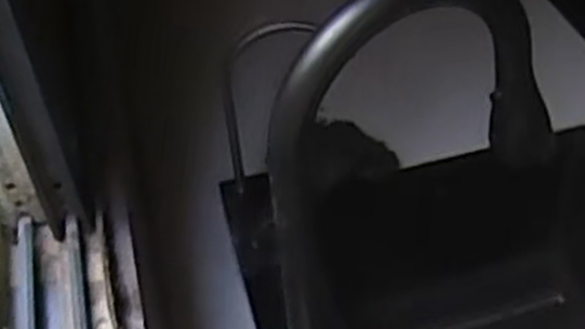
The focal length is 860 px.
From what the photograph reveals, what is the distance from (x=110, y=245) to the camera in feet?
2.161

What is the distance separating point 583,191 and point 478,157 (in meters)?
0.129

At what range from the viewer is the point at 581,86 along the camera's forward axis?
1047 mm

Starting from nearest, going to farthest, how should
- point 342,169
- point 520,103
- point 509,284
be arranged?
point 520,103
point 342,169
point 509,284

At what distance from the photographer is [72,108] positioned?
1.206 metres

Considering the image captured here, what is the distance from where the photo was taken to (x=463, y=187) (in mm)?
987

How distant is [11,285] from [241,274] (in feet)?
0.927

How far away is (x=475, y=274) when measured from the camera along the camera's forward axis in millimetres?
1057

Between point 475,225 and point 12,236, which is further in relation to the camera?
point 475,225

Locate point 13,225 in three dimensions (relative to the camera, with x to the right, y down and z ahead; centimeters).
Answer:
(-20.4, 4.4, 66.6)

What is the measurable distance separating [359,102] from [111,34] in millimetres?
419

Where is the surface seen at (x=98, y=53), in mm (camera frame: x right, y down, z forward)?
(-267, -156, 1234)

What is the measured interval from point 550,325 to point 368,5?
68.4 cm

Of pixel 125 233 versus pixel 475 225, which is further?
pixel 475 225

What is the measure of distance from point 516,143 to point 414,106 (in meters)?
0.368

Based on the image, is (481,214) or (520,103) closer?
(520,103)

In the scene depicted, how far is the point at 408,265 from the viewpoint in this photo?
40.11 inches

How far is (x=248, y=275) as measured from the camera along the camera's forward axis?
2.846ft

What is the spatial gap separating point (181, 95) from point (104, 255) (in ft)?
2.222

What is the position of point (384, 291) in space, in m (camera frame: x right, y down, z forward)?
(0.114, 0.155, 1.051)

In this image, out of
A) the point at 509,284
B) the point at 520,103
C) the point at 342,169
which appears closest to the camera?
the point at 520,103

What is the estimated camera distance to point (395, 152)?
3.353 ft

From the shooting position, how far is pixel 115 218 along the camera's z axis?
68.5 cm
